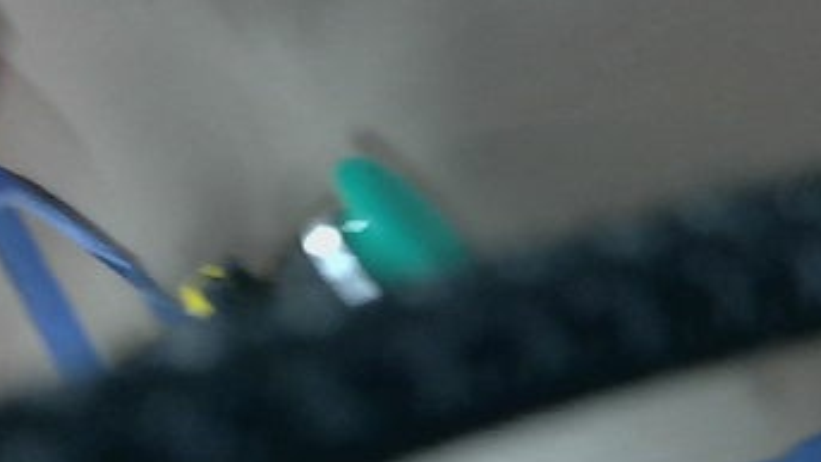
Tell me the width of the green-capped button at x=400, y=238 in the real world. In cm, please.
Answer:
1.7 cm
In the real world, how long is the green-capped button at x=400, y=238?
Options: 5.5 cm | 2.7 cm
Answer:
2.7 cm
